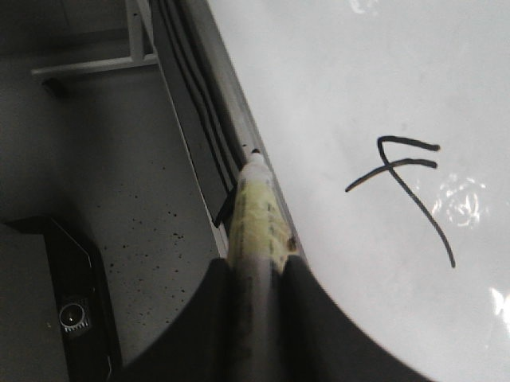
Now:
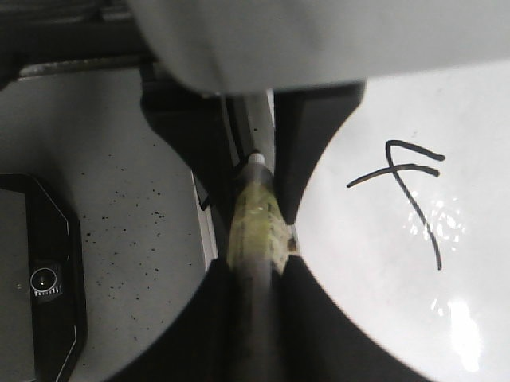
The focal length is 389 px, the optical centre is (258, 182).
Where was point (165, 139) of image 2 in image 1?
moved
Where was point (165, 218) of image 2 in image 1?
[184, 238]
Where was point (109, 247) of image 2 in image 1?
[133, 274]
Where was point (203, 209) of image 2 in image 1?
[217, 227]
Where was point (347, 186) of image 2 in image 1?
[346, 191]
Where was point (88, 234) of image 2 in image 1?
[112, 264]
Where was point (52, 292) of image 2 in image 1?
[81, 326]
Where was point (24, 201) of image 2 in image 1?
[43, 242]
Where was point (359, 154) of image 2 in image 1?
[352, 156]
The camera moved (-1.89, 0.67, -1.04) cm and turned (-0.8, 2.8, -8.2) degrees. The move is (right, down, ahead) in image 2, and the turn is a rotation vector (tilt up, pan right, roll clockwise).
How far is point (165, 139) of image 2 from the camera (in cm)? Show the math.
In image 1: it moved, so can't triangulate
Estimated depth ≈ 11.9 cm
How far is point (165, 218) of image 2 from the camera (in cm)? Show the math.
In image 1: (184, 238)
Lens distortion: small
Corrected for the turn = (184, 238) rotated by (0.8, -2.8, 8.2) degrees = (157, 220)
Disparity in x = 157 - 165 = -8 px, too small to triangulate
Estimated depth ≈ 109.5 cm
